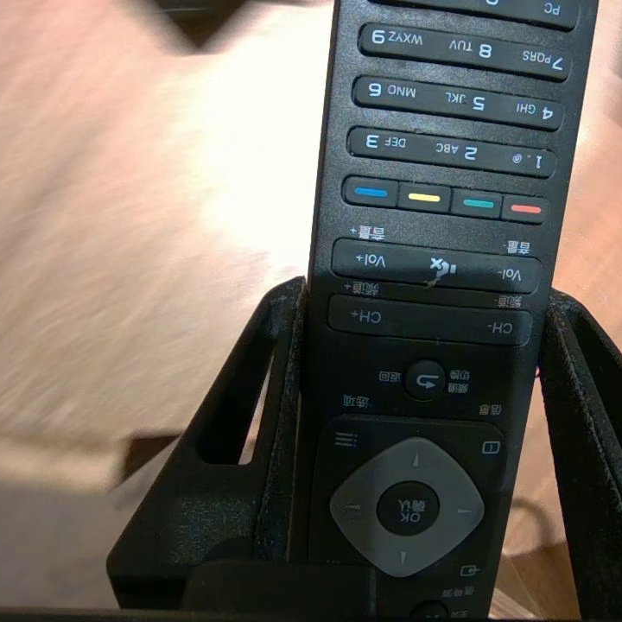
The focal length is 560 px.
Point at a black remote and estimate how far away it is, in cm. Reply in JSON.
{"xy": [457, 72], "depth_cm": 9.5}
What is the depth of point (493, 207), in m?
0.099
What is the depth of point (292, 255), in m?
0.213
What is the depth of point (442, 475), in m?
0.104
